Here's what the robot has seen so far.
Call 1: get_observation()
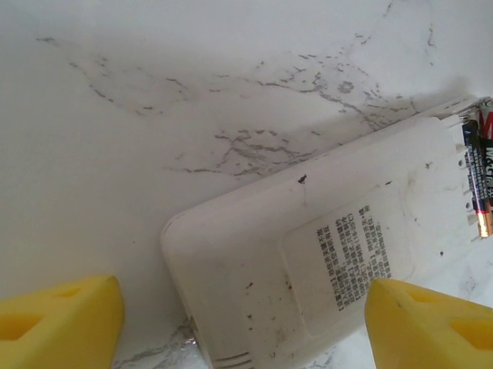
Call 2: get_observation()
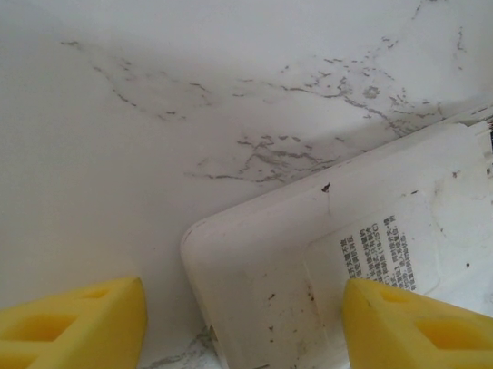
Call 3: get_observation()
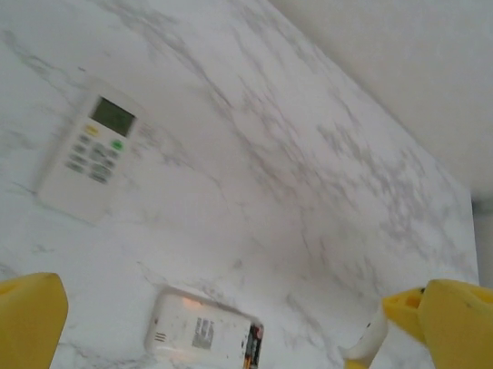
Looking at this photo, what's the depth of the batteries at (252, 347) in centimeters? 36.6 cm.
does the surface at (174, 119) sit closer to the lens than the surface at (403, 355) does Yes.
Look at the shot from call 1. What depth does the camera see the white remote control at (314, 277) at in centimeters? 9.5 cm.
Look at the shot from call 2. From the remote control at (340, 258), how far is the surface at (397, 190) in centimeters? 2.5 cm.
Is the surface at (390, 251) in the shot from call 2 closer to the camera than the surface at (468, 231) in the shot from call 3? Yes.
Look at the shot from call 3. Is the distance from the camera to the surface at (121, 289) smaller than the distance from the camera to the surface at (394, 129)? Yes.
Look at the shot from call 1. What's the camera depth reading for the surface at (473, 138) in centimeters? 12.1 cm.
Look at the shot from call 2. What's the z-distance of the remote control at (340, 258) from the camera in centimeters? 9.2 cm.
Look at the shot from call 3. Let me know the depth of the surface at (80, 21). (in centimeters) 36.0 cm.
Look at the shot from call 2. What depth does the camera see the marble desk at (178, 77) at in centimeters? 9.0 cm.
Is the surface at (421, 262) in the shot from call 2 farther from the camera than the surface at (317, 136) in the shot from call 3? No.
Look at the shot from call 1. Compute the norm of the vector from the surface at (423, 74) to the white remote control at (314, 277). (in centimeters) 8.5 cm.
